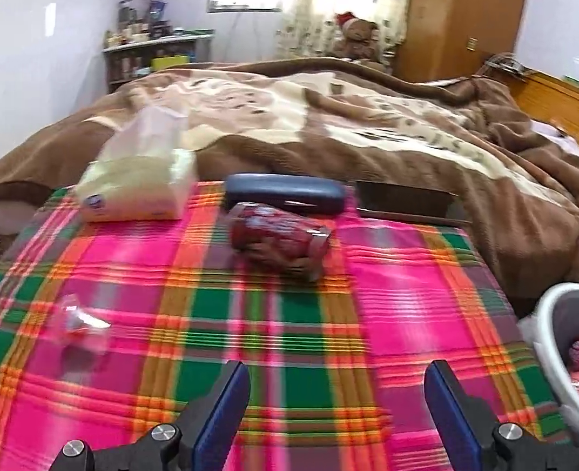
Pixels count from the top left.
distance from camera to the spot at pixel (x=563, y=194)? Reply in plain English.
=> Looks like 26.4 inches.
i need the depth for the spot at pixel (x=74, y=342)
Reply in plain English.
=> That's 8.1 inches.
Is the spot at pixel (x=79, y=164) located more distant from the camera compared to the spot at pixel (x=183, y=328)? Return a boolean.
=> true
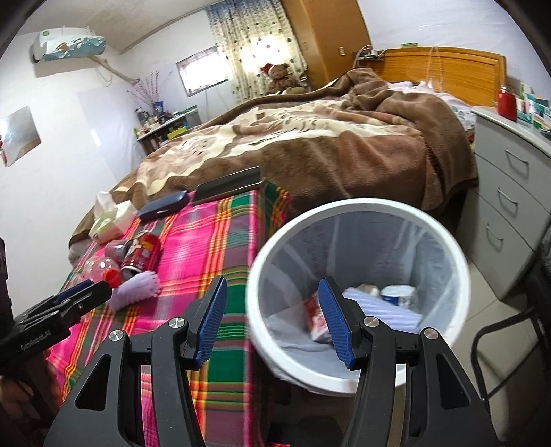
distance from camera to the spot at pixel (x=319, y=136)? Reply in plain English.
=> Looks like 24.3 inches.
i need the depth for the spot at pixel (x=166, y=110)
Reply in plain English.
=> That's 86.6 inches.
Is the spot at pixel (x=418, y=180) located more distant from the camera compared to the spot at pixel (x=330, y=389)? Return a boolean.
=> true
